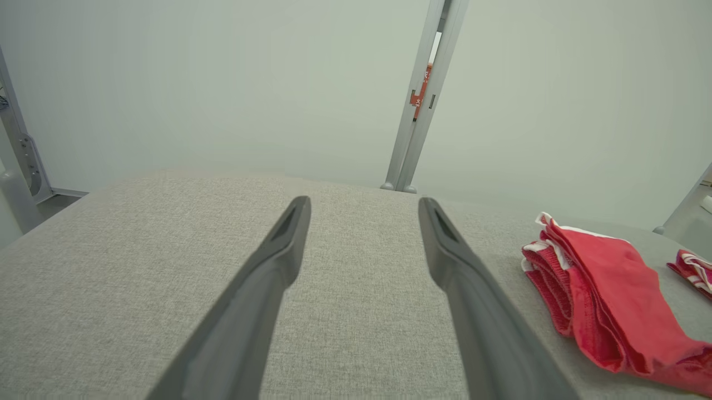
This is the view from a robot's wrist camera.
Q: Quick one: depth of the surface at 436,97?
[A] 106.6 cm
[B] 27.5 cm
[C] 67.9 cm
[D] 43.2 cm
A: C
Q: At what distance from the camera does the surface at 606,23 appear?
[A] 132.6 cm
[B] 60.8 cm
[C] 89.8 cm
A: B
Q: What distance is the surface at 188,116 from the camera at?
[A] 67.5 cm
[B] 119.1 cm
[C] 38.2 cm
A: A
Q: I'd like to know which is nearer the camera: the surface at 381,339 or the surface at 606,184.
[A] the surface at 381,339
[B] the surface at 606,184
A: A
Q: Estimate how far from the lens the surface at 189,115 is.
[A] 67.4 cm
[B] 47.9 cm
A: A
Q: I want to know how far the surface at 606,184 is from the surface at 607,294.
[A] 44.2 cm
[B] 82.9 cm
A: B
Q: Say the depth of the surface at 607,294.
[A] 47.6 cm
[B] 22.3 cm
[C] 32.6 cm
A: B
